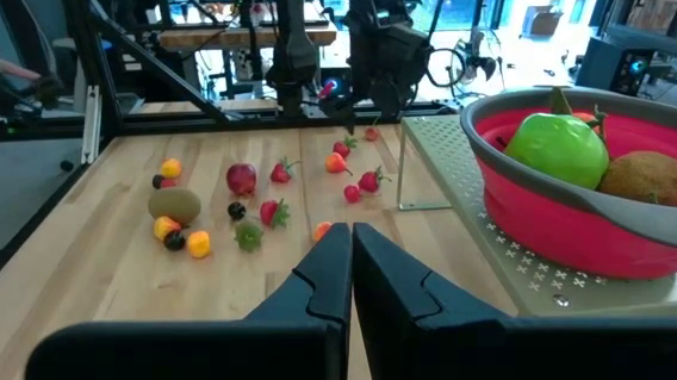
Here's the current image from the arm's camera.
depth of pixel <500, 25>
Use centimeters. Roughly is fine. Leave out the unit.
374

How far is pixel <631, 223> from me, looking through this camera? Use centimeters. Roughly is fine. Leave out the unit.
20

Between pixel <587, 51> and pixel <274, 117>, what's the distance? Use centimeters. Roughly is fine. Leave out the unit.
341

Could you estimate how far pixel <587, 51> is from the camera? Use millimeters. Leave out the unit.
3228

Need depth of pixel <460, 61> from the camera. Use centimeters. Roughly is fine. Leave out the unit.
327

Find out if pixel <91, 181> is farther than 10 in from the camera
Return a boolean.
true

